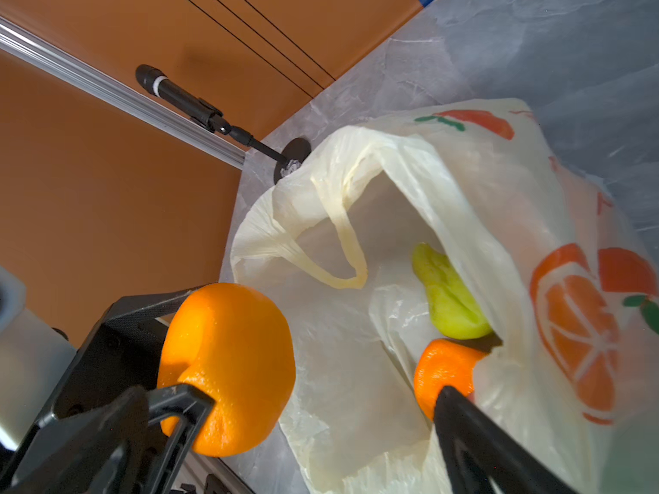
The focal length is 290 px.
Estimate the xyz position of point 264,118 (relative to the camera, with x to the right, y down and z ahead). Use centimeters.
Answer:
(-18.0, -32.6, 75.1)

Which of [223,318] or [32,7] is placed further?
[32,7]

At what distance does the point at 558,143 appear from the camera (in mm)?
291

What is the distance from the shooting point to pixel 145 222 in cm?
68.1

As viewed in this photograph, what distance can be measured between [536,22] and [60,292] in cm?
88.2

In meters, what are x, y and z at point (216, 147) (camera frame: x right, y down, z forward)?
(-0.351, -0.287, 0.841)

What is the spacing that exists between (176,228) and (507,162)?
77.6cm

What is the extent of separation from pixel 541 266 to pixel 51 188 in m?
0.83

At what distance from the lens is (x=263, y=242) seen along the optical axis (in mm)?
258

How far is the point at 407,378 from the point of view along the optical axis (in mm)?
323

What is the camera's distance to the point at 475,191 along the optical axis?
128mm

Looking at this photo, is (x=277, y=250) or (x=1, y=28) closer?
(x=277, y=250)

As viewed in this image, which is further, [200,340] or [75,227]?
[75,227]

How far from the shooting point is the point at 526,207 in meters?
0.12

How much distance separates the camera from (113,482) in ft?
0.24

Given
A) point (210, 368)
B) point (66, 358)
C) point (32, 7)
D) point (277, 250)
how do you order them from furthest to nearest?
point (32, 7)
point (277, 250)
point (66, 358)
point (210, 368)

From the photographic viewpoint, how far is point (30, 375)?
0.13m

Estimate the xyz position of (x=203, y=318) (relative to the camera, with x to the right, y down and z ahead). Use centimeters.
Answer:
(-5.8, 3.1, 12.6)

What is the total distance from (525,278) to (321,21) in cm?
57.3

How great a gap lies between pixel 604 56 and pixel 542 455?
1.069 ft

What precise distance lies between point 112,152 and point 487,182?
0.82 meters

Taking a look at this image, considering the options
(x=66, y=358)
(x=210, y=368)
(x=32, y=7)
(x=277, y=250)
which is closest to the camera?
(x=210, y=368)

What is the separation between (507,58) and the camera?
347 millimetres
